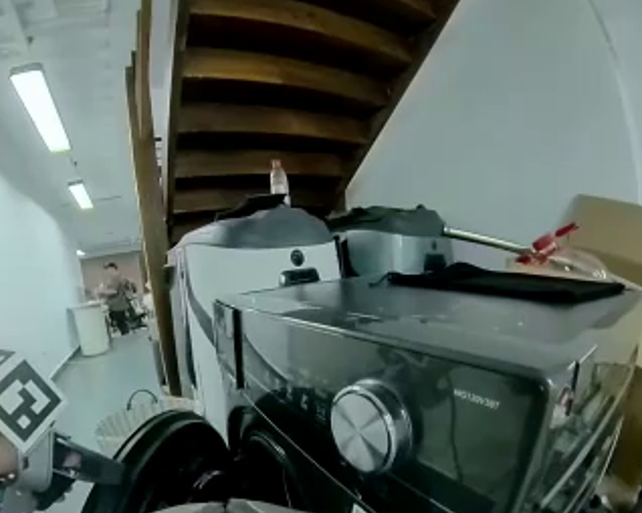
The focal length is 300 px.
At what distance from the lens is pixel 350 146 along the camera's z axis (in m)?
2.092

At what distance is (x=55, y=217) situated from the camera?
3.250 meters

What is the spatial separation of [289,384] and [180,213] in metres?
1.738

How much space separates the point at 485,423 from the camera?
0.475ft

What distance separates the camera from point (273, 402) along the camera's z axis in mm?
329

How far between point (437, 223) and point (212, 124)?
3.775ft

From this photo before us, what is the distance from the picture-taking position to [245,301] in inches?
19.06

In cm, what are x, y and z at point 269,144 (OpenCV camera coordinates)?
(-27.6, -66.5, 183.1)

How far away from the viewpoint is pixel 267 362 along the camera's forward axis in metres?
0.344

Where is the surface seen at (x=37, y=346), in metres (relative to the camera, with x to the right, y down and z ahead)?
(-2.585, 0.675, 1.948)

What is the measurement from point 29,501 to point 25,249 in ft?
11.004

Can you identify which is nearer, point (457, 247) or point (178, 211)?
point (457, 247)

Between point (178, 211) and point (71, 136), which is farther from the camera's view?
point (71, 136)

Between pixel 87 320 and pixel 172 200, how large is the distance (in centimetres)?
275.0

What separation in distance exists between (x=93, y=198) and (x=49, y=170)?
926 millimetres

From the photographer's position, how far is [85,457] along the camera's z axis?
0.596ft

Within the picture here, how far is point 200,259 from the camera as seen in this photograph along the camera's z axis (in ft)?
3.101

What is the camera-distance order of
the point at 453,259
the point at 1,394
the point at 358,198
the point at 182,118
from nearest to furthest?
the point at 1,394
the point at 182,118
the point at 453,259
the point at 358,198

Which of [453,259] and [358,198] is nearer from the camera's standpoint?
[453,259]

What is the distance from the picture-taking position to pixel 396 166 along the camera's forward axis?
190.3cm

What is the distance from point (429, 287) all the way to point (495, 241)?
0.606 m

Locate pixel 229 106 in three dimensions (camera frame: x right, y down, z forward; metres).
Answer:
(-0.423, -0.788, 1.531)

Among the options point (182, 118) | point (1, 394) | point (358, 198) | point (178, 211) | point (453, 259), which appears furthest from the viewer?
point (358, 198)
